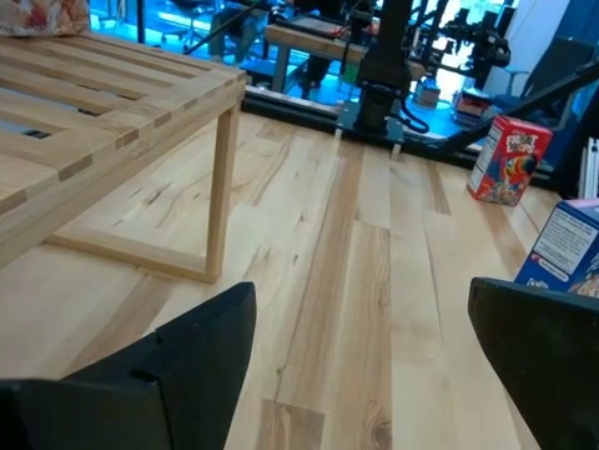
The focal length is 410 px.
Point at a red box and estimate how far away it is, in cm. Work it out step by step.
Position in the image: (518, 139)
Endpoints: (492, 201), (525, 123)
Size in the image = sqrt((525 - 492)^2 + (201 - 123)^2) = 85 px
True size: about 12.7 cm
Distance = focal length * true size / size in the image = 410 * 12.7 / 85 = 61.3 cm
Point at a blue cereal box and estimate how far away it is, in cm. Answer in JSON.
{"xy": [590, 231], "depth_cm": 31.2}
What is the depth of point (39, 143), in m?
0.127
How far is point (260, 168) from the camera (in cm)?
55.9
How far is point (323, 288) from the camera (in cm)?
37.0
